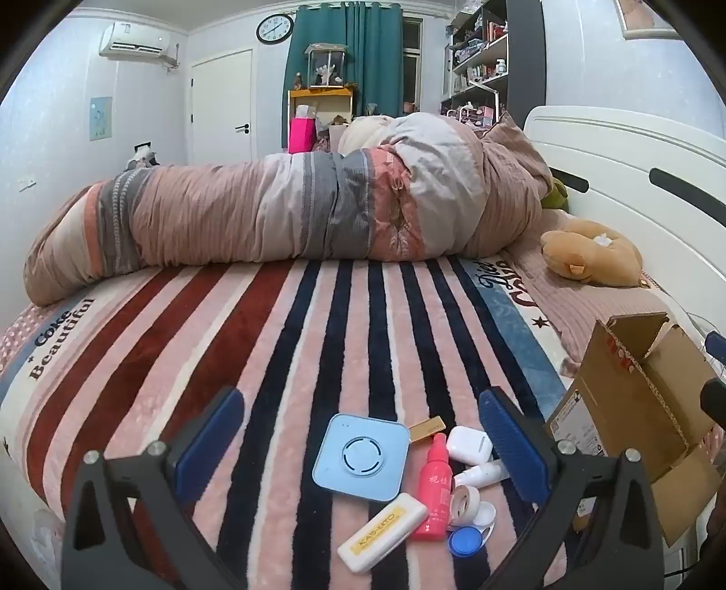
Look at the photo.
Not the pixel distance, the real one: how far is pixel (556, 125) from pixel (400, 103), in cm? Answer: 190.5
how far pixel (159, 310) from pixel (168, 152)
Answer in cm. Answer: 289.1
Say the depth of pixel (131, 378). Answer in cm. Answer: 29.6
